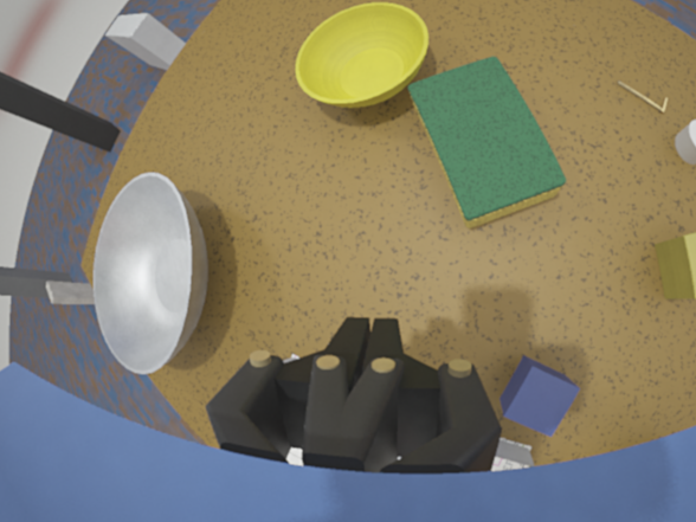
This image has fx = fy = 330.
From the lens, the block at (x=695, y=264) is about 12.0 cm away.
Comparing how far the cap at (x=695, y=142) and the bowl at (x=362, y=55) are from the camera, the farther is the bowl.
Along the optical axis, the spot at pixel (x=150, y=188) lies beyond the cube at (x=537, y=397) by 12.9 cm.
